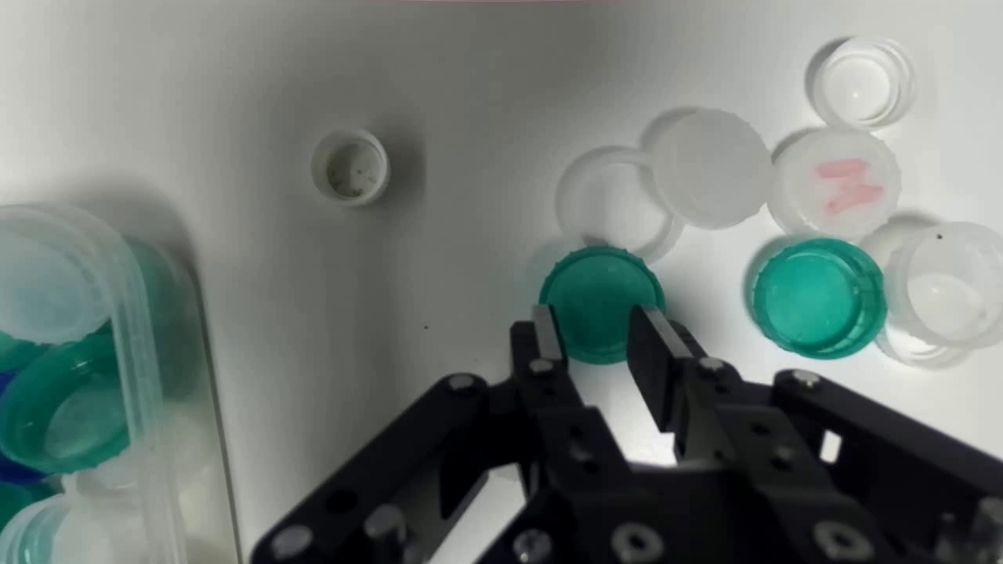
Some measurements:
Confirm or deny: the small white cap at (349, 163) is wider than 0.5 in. Yep
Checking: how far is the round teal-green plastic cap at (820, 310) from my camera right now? Approx. 7.3 in
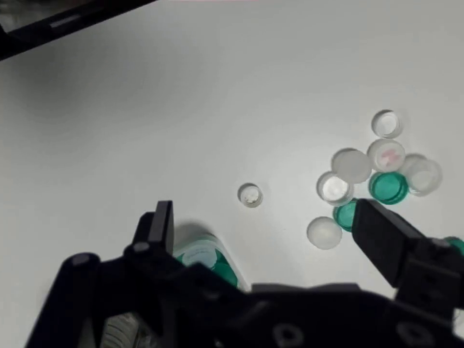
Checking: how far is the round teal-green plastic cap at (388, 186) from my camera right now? Approx. 15.9 in
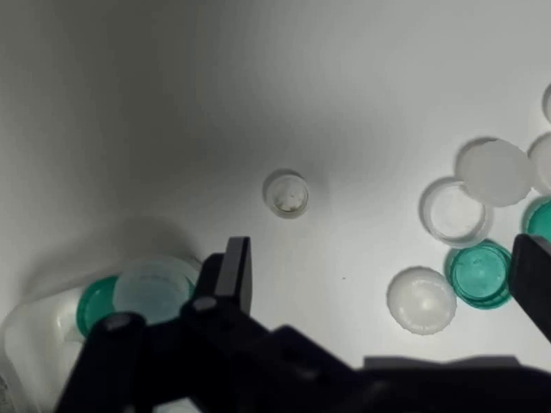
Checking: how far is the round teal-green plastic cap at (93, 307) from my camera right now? Approx. 11.3 in
